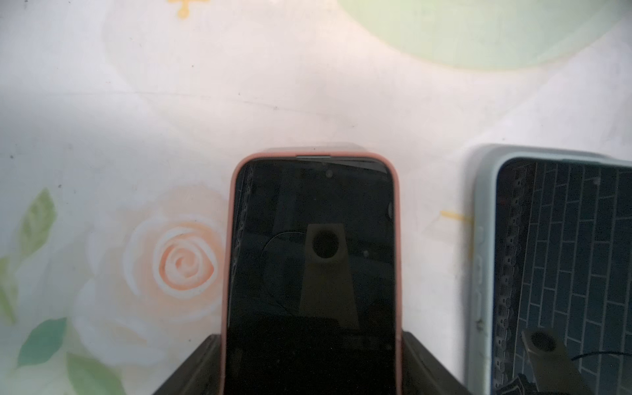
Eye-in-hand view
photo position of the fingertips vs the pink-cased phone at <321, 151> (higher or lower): lower
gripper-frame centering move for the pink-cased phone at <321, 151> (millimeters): 6 right / 64 up
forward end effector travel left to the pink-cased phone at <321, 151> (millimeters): 42
